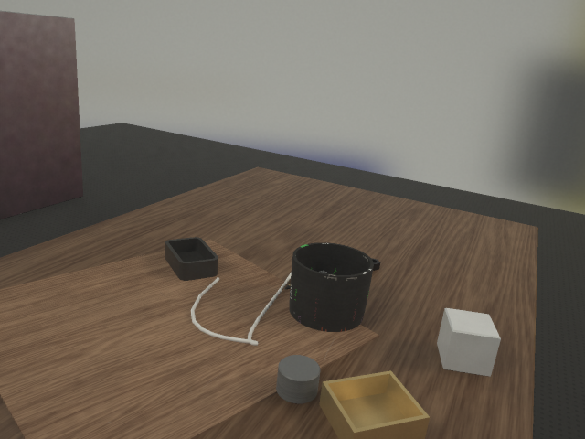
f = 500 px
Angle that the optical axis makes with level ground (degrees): 20
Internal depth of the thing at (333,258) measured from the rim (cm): 6.3
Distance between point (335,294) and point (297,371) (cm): 11.6
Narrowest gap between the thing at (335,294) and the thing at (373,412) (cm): 9.9
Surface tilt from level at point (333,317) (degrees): 87
